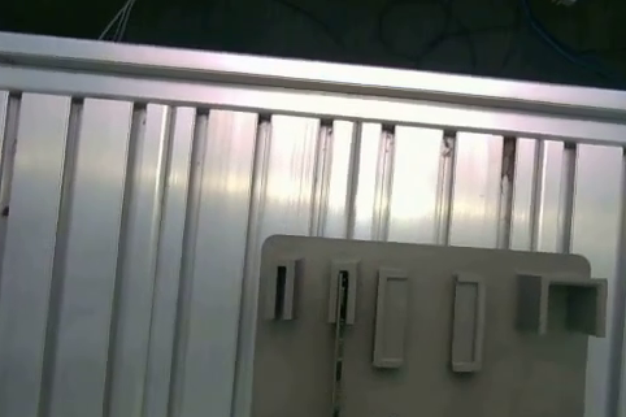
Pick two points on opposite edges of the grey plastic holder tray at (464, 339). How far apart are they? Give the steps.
Real size ≈ 20.4 cm
Edge pixels: (255, 362), (583, 379)
Size in the image = √((583 - 255)² + (379 - 362)²) = 328 px
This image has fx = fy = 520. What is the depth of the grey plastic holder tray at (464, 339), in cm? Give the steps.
Distance from the camera = focal length · real size / size in the image = 520 · 20.4 / 328 = 32.3 cm
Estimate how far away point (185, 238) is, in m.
0.33
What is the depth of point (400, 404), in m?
0.32
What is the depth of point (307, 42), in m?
1.19
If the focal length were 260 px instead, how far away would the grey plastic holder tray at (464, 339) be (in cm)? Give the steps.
Distance from the camera = focal length · real size / size in the image = 260 · 20.4 / 328 = 16.2 cm
